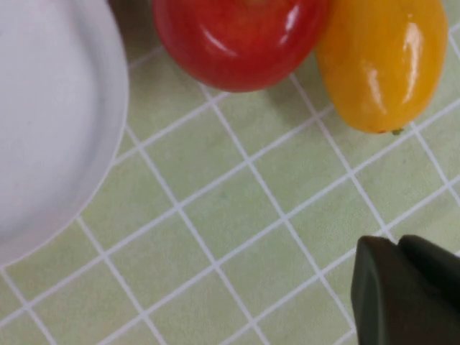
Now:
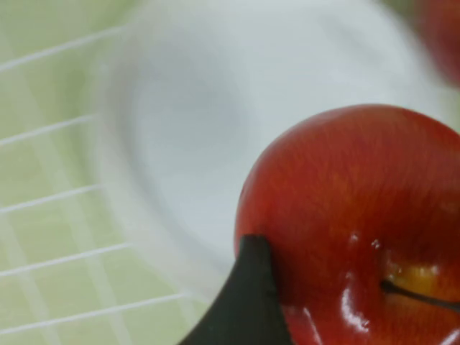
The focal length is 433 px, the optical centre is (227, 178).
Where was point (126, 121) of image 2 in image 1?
out of view
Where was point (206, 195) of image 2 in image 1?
out of view
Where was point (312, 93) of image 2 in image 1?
out of view
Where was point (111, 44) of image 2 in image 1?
out of view
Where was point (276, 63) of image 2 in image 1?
out of view
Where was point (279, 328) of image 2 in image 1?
on the gripper
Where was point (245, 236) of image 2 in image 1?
moved
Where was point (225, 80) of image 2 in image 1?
out of view
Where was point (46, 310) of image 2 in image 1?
out of view
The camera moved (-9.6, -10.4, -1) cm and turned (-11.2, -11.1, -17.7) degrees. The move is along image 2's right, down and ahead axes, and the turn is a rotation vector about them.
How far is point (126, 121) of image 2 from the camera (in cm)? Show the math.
In image 1: out of view, so can't triangulate
Depth by eye ≈ 24.3 cm
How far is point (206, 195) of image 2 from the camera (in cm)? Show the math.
In image 1: out of view, so can't triangulate
Depth by eye ≈ 25.3 cm
